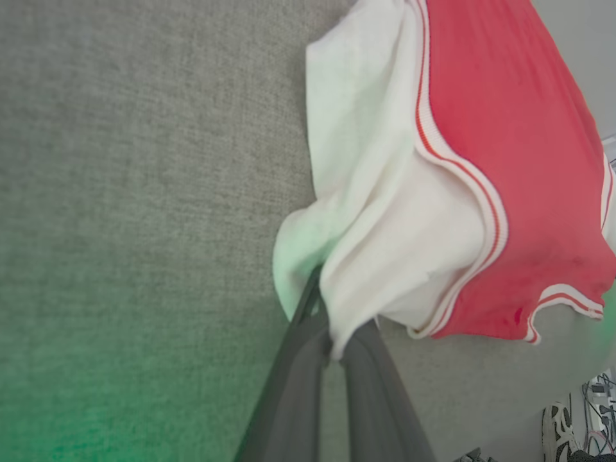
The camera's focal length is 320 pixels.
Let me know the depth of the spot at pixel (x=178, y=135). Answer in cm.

That's 9.4 cm.

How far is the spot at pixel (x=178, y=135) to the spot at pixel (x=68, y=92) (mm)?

I'd say 27 mm.

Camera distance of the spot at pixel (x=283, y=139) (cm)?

That's 11.3 cm.

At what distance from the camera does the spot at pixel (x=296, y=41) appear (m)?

The spot at pixel (x=296, y=41) sits about 0.119 m away.

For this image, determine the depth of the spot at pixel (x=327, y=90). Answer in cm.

Around 11.3 cm.

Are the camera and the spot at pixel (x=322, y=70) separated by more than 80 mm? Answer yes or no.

Yes

